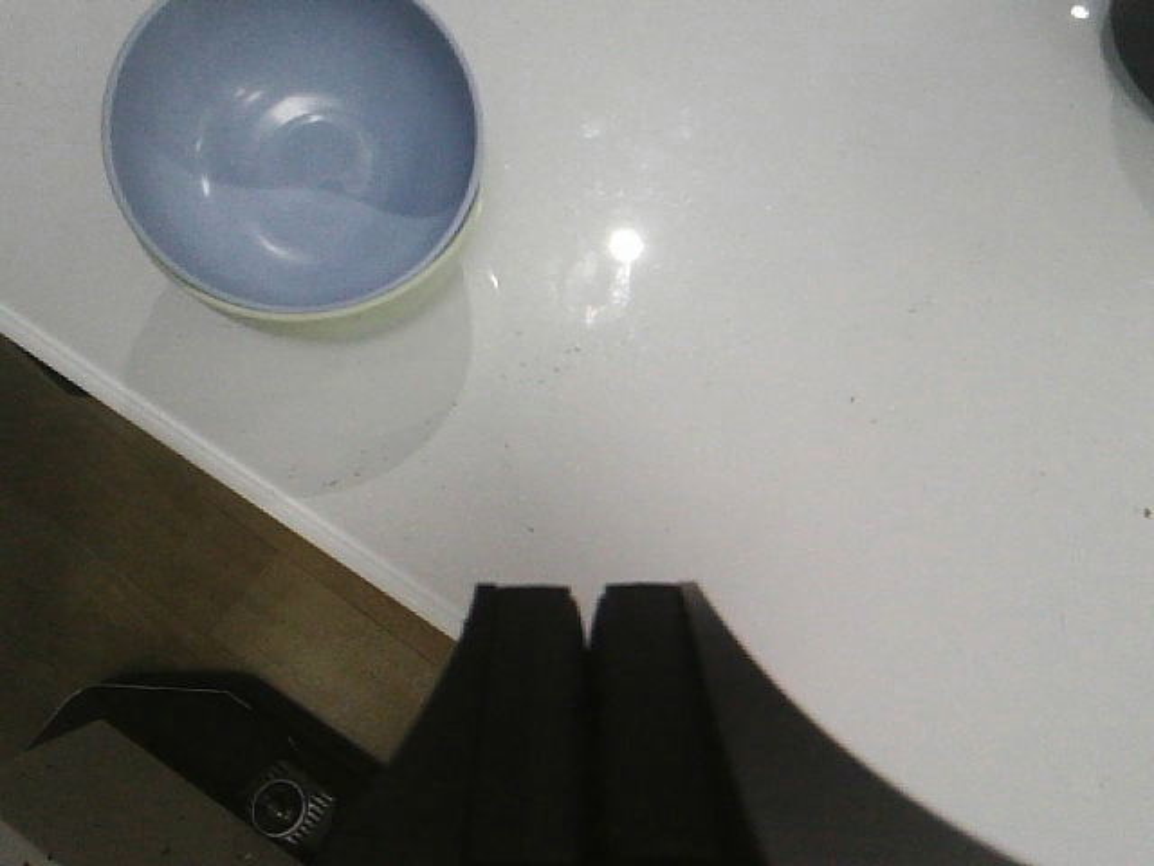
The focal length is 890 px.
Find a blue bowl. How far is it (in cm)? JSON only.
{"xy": [294, 139], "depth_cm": 37.7}
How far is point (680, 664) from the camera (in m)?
0.096
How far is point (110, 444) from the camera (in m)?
1.195
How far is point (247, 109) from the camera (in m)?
0.365
